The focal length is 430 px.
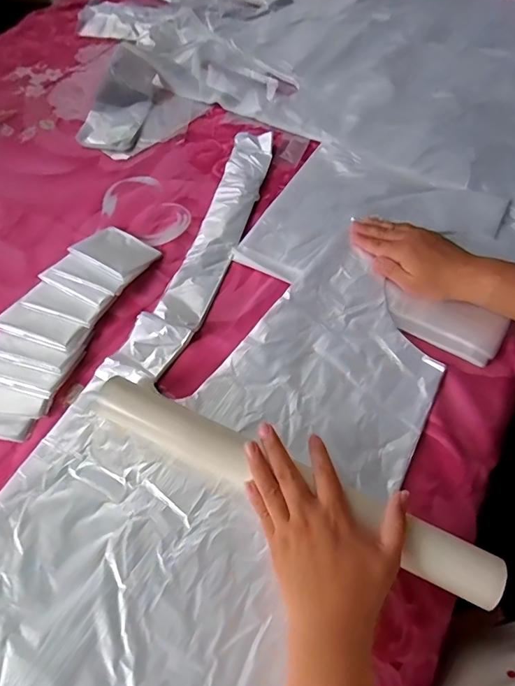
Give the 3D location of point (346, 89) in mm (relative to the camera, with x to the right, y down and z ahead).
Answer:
(135, -377, 641)

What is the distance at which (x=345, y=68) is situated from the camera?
2.164ft

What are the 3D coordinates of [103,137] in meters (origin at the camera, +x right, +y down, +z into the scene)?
(-0.207, -0.279, 0.608)

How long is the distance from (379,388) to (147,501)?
0.240m

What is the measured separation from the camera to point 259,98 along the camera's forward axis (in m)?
0.630

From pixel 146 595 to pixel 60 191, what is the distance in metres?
0.483

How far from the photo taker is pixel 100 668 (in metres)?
0.318

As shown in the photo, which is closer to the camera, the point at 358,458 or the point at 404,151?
the point at 358,458

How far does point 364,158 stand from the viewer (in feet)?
1.879

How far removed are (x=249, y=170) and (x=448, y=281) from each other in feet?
0.983

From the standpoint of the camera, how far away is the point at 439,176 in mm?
551

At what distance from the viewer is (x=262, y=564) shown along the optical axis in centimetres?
34.5

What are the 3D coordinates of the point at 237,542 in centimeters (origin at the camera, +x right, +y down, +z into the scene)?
(-1.5, 16.7, 35.4)

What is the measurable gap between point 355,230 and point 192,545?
37.6 centimetres

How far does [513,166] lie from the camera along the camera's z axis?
0.547m

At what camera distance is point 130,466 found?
0.389 meters

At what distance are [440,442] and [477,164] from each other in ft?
1.283

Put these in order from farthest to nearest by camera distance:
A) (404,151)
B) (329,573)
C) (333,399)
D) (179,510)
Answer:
(404,151) > (333,399) > (179,510) > (329,573)

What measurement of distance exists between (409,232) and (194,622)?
0.426m

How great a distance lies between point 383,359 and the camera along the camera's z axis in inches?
17.00

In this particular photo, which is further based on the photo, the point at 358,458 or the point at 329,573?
the point at 358,458

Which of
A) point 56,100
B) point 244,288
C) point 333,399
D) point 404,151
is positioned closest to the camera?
point 333,399

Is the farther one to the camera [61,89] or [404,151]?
[61,89]
